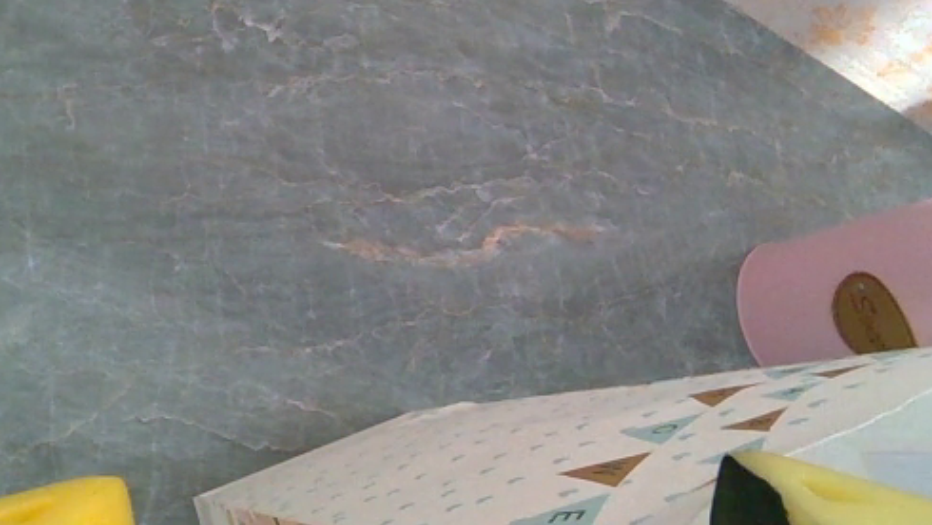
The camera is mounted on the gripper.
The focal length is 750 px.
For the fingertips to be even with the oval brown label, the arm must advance 11.1 inches.
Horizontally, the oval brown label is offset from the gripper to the right.
